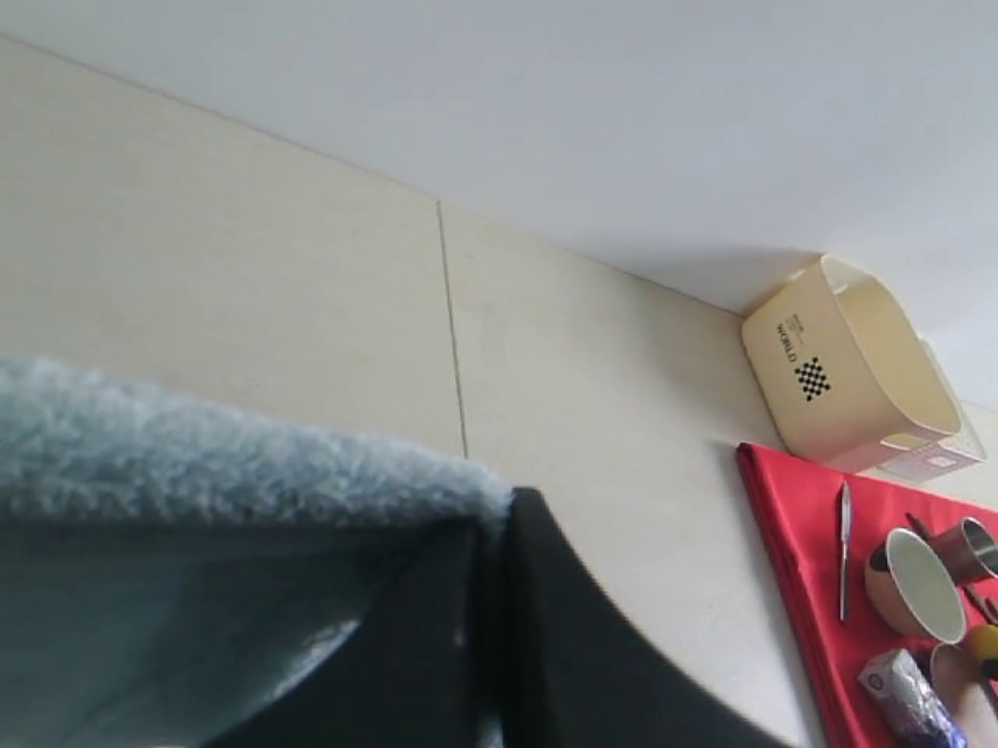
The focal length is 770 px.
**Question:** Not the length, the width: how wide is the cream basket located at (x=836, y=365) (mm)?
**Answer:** 225 mm.

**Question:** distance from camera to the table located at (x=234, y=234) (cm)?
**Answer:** 64.1 cm.

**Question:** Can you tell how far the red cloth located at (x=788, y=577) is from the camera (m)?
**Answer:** 0.813 m.

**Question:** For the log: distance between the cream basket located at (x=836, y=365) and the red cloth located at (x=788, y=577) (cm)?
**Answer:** 25.8 cm.

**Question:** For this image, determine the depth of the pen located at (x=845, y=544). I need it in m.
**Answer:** 0.906 m.

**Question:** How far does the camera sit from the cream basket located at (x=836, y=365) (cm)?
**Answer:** 91.1 cm.

